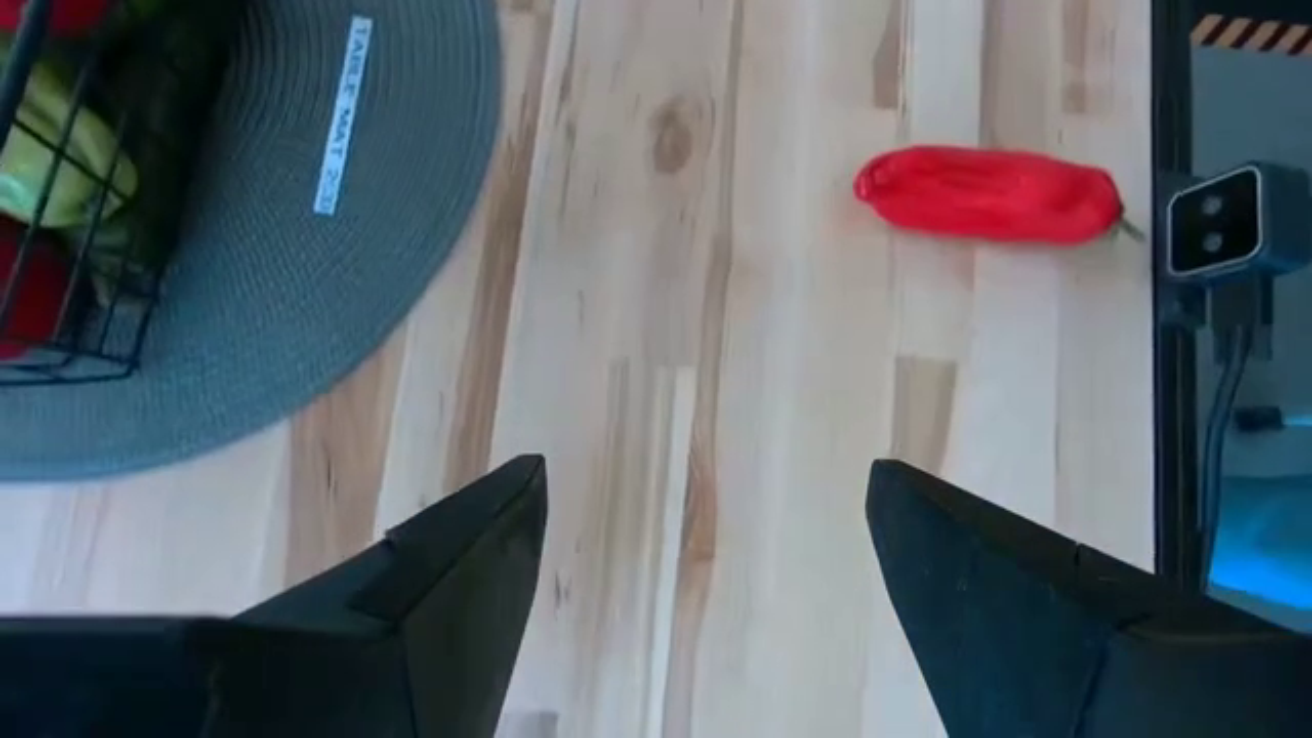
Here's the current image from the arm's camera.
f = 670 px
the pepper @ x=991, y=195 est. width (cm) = 4
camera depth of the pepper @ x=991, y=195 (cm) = 30
